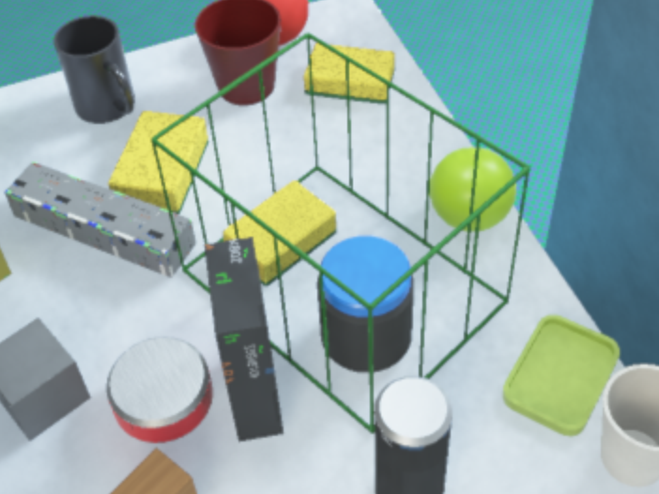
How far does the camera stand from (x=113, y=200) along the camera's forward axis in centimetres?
94.0

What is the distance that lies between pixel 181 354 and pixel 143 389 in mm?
43

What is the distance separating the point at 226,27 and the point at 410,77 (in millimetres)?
209

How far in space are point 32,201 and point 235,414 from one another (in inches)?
12.37

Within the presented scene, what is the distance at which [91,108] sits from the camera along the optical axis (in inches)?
41.05

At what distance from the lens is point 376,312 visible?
0.788 metres

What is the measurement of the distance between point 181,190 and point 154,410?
0.248 m

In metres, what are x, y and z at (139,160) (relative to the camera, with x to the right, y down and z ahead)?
(-0.188, -0.086, 0.974)

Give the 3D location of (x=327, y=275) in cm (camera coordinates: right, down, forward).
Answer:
(-0.2, 1.9, 70.2)

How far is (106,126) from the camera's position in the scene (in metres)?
1.058

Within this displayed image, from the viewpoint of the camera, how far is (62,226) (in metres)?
0.949

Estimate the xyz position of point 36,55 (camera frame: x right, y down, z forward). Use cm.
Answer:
(-71.5, -46.6, 237.8)

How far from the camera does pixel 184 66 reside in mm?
1114

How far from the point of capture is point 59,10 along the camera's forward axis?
248.6 cm

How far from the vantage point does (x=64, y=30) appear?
1023 mm

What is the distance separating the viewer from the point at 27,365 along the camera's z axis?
80.4 centimetres
